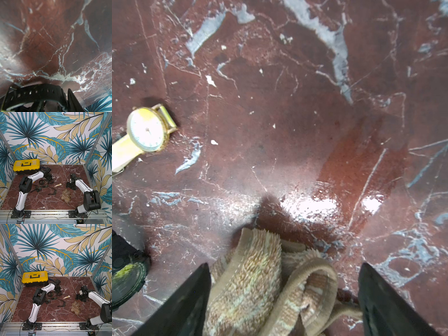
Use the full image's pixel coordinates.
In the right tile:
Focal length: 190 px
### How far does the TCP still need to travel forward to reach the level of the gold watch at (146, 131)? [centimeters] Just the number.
7.2

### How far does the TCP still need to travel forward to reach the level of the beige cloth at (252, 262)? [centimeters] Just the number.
2.2

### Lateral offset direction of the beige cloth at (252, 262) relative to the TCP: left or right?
left

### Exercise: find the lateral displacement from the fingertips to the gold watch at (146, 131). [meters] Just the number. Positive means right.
-0.102

